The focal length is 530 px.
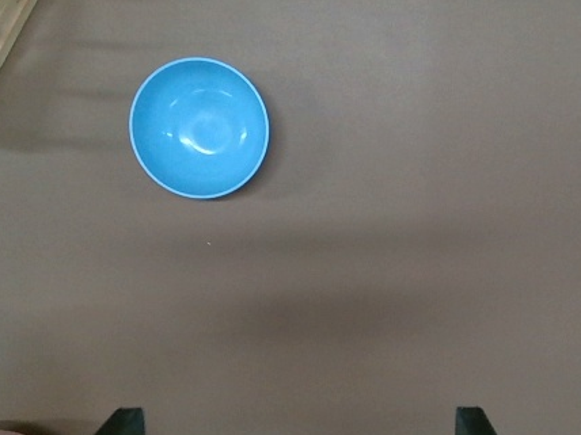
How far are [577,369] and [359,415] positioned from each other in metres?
0.26

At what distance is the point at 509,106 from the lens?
536mm

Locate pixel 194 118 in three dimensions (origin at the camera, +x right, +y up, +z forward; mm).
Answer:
(-97, 101, 549)

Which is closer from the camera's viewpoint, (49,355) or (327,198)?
(327,198)

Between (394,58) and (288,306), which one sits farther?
(288,306)

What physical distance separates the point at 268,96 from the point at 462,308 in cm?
31.5

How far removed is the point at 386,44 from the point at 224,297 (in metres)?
0.32

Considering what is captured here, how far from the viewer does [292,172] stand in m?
0.56

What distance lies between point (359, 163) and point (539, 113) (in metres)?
0.20

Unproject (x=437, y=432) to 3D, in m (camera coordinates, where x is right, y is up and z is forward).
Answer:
(0.173, -0.254, 0.602)

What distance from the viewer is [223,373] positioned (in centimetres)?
60.9

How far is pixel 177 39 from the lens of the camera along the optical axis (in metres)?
0.55

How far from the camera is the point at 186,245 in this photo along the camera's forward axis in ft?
1.93

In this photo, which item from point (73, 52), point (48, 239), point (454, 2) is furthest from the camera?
point (48, 239)

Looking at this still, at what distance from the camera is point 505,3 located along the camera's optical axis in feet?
1.71

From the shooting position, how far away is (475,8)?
0.52 m

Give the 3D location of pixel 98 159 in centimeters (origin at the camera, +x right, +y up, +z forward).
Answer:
(-20.3, 6.2, 57.9)

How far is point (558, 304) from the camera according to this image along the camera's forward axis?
56.6 centimetres

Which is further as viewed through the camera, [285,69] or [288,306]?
[288,306]

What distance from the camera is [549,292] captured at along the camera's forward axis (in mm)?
565

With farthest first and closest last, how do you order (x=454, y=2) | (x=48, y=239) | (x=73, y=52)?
1. (x=48, y=239)
2. (x=73, y=52)
3. (x=454, y=2)

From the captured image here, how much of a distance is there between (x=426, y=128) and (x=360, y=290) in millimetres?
191

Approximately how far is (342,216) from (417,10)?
0.23 m
